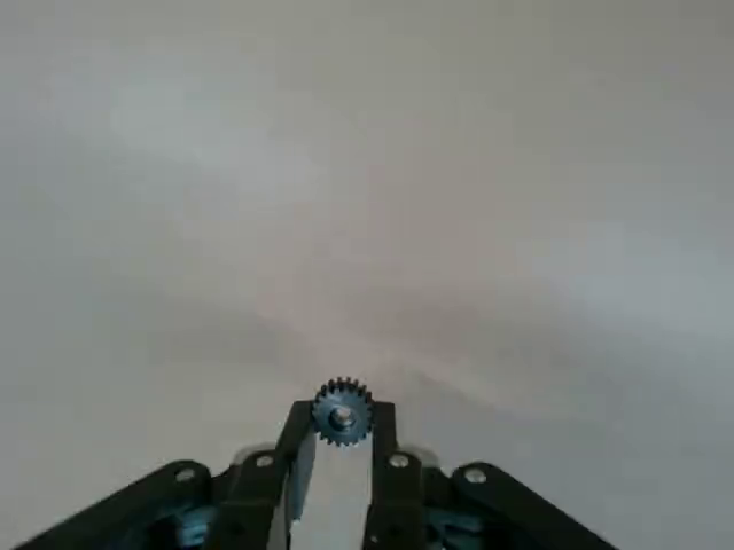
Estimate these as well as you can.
[request] Depth of pixel (682, 423) from the viewer?
[reply] 23 centimeters
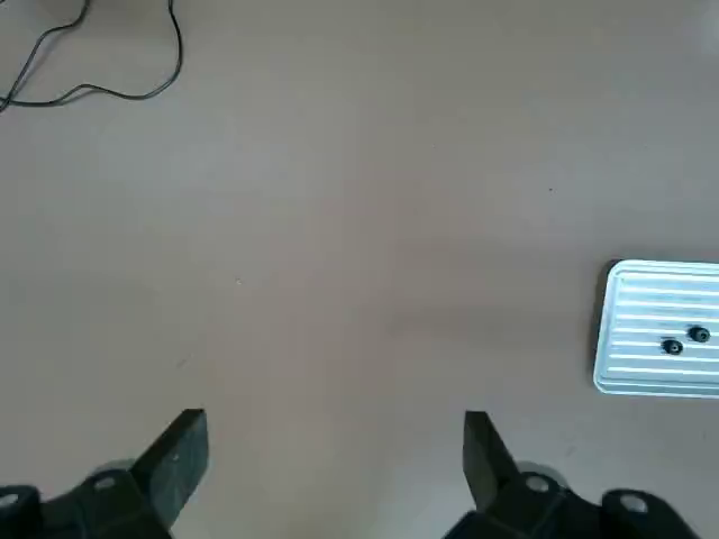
[request] Depth of pixel (445, 30) from the viewer?
[reply] 56 centimeters
